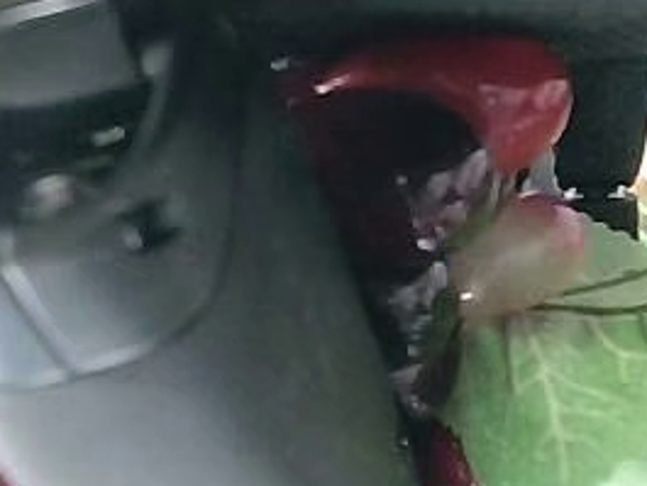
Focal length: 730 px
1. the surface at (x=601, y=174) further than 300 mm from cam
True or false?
False
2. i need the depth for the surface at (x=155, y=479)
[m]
0.070 m from the camera.
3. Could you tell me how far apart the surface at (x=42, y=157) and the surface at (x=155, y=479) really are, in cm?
Straight line: 3.1 cm.
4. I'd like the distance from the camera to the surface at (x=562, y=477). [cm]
The surface at (x=562, y=477) sits about 10.5 cm away.
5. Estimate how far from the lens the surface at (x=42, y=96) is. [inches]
Estimated at 2.3 in.
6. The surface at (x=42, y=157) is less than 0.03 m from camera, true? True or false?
False
